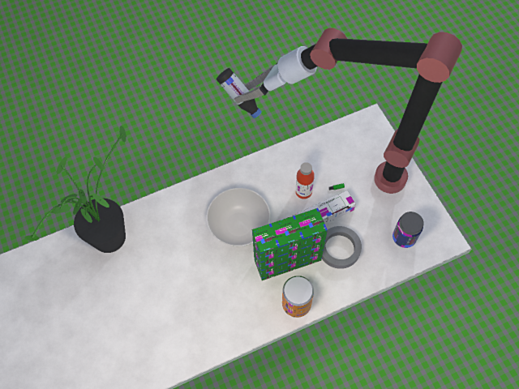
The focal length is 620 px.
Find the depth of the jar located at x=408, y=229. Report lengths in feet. About 5.0 ft from the camera.
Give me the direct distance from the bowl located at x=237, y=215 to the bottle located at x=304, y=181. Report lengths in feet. Approximately 0.7 ft.
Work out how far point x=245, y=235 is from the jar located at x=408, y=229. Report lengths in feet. Roughly 1.4 ft.
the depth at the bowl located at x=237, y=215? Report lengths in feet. The depth is 5.5 ft.
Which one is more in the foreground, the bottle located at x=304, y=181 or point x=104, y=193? The bottle located at x=304, y=181, I think.
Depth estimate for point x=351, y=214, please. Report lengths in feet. I'd estimate 5.5 ft.
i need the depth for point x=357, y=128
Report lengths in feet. It's about 5.9 ft away.
